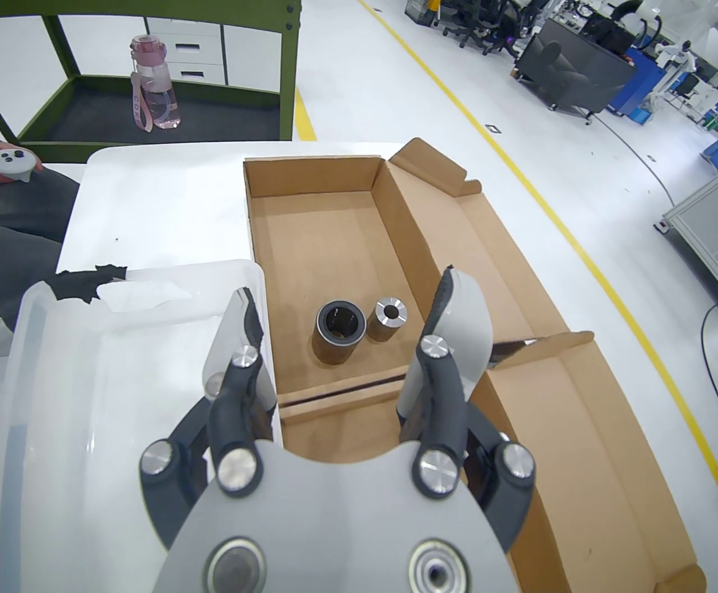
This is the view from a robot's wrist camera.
the surface at (101, 192) further than 71 centimeters from cam
=> nope
the green shelf seen at (169, 112) further than 39 centimeters from cam
=> yep
the surface at (468, 142) further than 400 centimeters from cam
=> nope
the small silver cylinder seen at (389, 318) further than 10 centimeters from cam
=> yep
the surface at (401, 28) further than 100 centimeters from cam
=> yep
the surface at (522, 512) further than 9.6 centimeters from cam
=> nope
